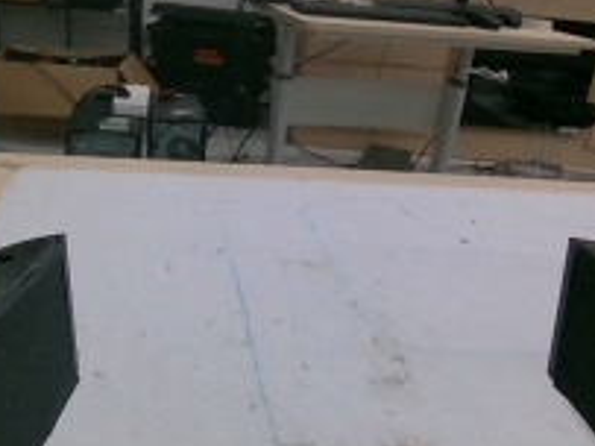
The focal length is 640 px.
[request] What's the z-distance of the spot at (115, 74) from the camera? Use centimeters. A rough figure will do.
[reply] 246
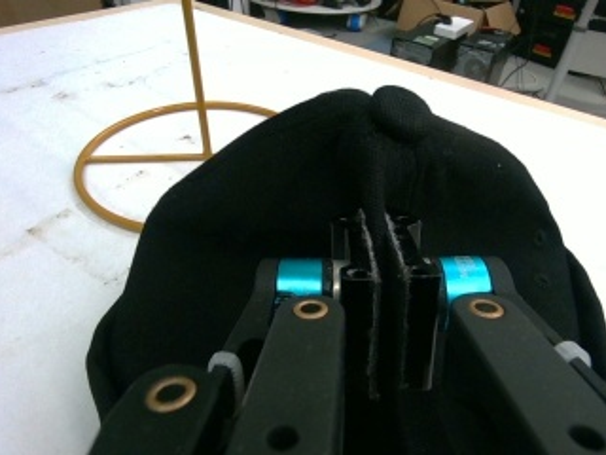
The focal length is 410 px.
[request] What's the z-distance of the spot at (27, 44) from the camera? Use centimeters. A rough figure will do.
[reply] 44
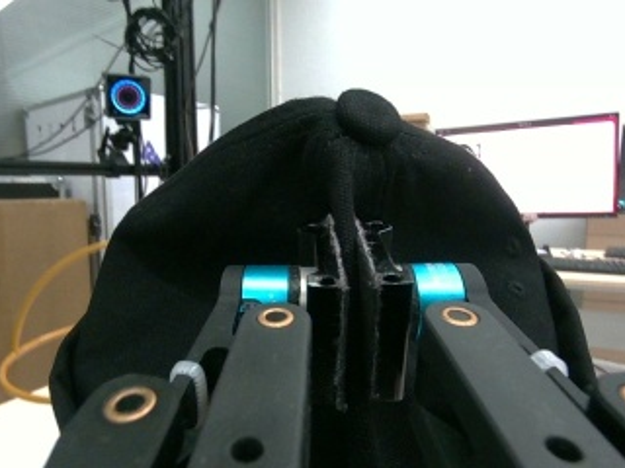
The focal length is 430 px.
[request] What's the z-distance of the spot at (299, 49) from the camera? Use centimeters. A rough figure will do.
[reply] 394
